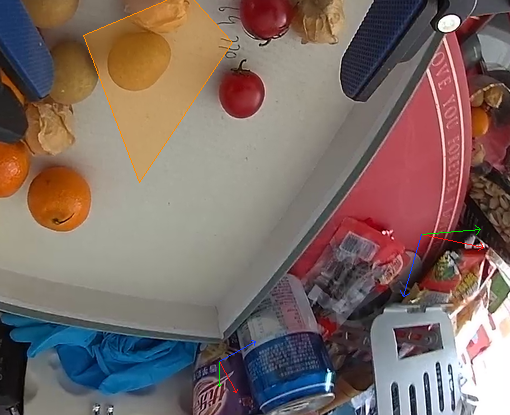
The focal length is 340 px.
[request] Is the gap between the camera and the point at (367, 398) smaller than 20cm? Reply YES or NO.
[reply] NO.
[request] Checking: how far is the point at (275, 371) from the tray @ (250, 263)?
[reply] 8.2cm.
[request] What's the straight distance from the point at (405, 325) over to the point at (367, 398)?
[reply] 15.2cm.
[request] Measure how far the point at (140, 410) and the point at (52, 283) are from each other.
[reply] 13.5cm.
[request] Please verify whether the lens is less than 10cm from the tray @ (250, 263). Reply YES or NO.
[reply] NO.
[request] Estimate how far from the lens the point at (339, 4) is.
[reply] 13.0cm.
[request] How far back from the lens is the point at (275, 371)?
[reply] 22.0cm.
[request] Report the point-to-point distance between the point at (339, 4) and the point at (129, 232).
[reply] 18.0cm.
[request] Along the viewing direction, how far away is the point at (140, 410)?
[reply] 25.1cm.
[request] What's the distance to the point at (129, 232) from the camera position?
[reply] 21.2cm.
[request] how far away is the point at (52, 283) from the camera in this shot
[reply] 22.3cm.
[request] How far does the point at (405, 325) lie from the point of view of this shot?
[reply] 28.4cm.
